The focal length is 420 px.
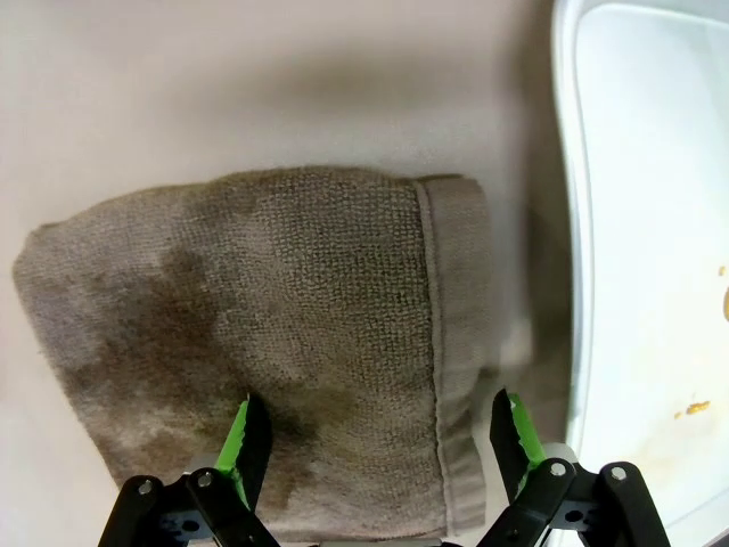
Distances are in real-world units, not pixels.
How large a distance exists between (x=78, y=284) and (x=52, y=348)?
0.131ft

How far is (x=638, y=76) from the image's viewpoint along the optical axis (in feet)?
0.328

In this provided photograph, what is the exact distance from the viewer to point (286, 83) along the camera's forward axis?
0.112 meters

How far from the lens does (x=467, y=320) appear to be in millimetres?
129

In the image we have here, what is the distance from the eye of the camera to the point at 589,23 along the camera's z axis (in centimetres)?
9.6

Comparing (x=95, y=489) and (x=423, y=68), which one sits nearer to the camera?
(x=423, y=68)

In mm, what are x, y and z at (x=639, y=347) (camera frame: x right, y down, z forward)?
(109, 23, 132)

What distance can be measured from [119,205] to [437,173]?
0.108m

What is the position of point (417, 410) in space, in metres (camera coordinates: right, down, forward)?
(0.021, 0.042, 0.135)

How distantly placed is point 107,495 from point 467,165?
9.93 inches

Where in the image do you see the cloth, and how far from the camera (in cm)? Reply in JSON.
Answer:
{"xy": [285, 308], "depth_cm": 12.9}

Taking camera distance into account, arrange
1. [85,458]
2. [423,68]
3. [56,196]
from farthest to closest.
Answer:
[85,458], [56,196], [423,68]

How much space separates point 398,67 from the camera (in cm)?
10.8

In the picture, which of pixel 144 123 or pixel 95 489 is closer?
pixel 144 123

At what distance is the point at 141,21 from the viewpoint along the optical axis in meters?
0.106

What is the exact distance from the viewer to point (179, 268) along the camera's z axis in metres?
0.131

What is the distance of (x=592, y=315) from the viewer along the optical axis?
129 millimetres

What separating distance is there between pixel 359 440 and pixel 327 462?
0.018 m
